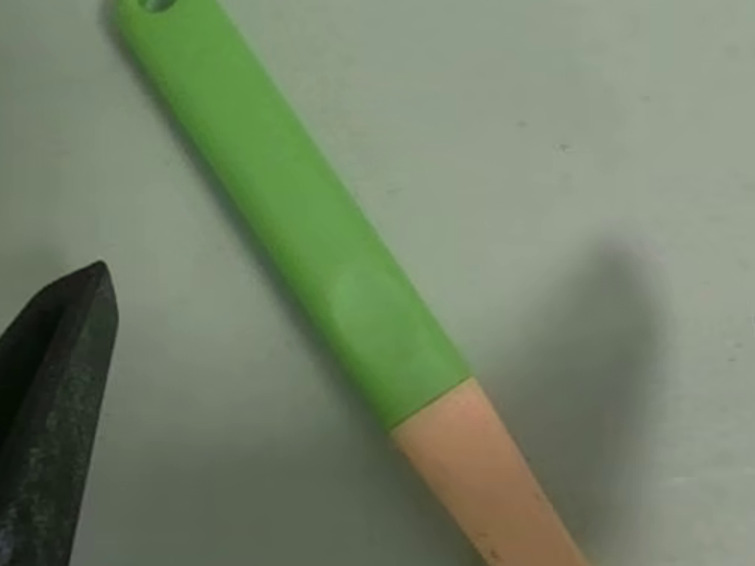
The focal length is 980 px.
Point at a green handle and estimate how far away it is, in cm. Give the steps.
Pixel: (296, 206)
Edge pixels: (242, 213), (323, 158)
Span in the image = √((323 - 242)² + (213 - 158)²) = 98 px
Actual span ≈ 1.5 cm
Distance from the camera = focal length × actual span / span in the image = 980 × 1.5 / 98 = 15.0 cm
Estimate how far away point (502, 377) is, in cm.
15.1
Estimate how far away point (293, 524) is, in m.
0.149
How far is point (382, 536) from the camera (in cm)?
14.9
